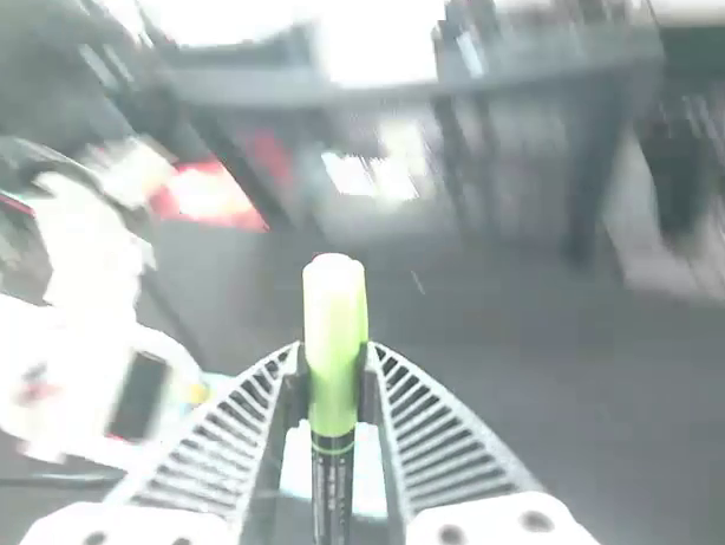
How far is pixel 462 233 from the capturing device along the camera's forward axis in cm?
57.9

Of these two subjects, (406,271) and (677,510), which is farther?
(406,271)

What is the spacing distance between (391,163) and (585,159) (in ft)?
0.630

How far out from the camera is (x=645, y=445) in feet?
1.172

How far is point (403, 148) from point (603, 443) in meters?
0.330

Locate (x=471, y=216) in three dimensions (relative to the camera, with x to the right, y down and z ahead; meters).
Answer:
(0.122, -0.062, 0.597)

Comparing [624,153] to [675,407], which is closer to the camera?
[675,407]

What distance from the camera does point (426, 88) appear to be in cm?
47.9

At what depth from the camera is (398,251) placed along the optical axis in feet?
1.889

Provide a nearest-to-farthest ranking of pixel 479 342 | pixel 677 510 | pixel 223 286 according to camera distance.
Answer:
pixel 677 510
pixel 479 342
pixel 223 286

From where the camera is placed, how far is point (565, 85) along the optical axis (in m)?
0.441

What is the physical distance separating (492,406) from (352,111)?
0.306 meters

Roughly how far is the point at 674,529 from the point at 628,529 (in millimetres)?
26

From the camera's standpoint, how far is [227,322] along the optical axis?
541mm

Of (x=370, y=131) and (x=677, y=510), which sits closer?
(x=677, y=510)

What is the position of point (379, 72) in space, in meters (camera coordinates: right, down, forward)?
(0.016, -0.184, 0.491)

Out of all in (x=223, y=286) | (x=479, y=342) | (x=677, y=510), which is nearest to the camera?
(x=677, y=510)

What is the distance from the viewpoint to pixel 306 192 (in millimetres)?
654

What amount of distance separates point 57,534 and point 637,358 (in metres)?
0.421

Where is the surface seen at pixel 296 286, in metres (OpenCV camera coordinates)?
(-0.069, 0.015, 0.563)

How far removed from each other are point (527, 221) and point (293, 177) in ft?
0.900

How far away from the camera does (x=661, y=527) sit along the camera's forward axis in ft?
1.038

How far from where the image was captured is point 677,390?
383 mm
